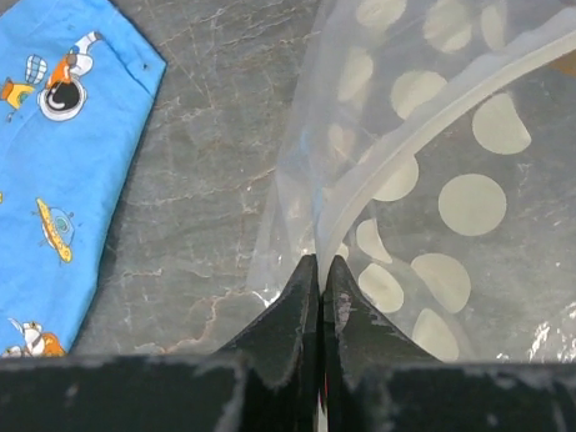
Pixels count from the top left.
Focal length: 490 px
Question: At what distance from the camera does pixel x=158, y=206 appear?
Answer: Around 38.5 centimetres

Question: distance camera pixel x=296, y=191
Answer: Around 34.7 centimetres

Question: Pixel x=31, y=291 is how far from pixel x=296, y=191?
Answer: Around 24.3 centimetres

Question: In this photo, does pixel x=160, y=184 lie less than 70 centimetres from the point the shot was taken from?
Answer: Yes

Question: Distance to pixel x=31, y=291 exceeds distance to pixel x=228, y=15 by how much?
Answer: Around 7.3 centimetres

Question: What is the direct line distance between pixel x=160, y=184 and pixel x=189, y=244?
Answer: Around 5.1 centimetres

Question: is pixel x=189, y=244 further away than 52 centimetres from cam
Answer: No

